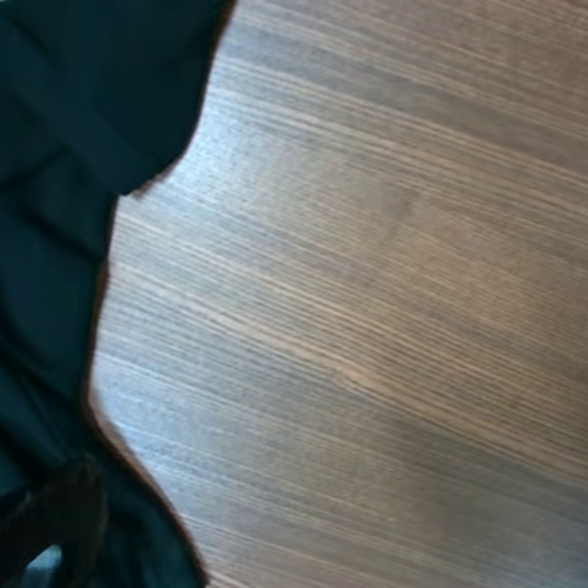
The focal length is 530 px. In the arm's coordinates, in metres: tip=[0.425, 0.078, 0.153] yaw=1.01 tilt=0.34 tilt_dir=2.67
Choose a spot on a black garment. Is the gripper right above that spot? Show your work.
Black garment: pixel (22, 100)
Going straight down, the gripper lands at: (374, 325)
Error right in the image ≈ -0.161 m
Error up in the image ≈ 0.103 m
Image right, in the arm's axes = (cos(yaw), sin(yaw)) = (cos(1.01), sin(1.01)) = (0.532, 0.847)
Image up, in the arm's axes = (-sin(yaw), cos(yaw)) = (-0.847, 0.532)
Move = error right × image right + error up × image up = -0.161 × (0.532, 0.847) + 0.103 × (-0.847, 0.532) = (-0.173, -0.082) m
Target = tip + move = (0.425, 0.078) + (-0.173, -0.082) = (0.252, -0.004) m
Distance to move = √((-0.173)² + (-0.082)²) = 0.191 m
Lined up (within 0.02 m)? 0.191 ≥ 0.02, so no
